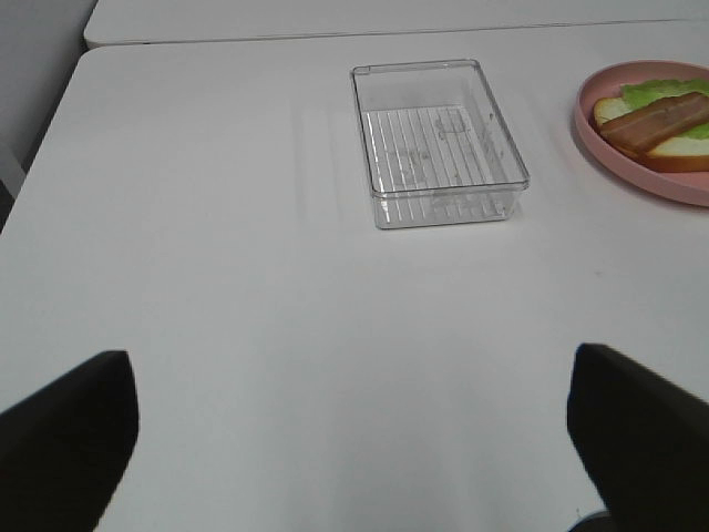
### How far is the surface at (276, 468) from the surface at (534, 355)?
The actual distance between the surface at (276, 468) and the surface at (534, 355) is close to 0.195 metres.

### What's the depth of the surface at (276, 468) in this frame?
From the viewpoint of this photo, the surface at (276, 468) is 0.345 metres away.

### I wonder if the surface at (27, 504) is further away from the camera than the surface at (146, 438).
No.

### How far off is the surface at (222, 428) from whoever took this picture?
The range from the camera to the surface at (222, 428) is 0.362 metres.

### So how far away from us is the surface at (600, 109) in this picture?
Looking through the camera, the surface at (600, 109) is about 0.552 metres away.

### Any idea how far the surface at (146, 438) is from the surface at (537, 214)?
The vector from the surface at (146, 438) to the surface at (537, 214) has a length of 0.359 metres.

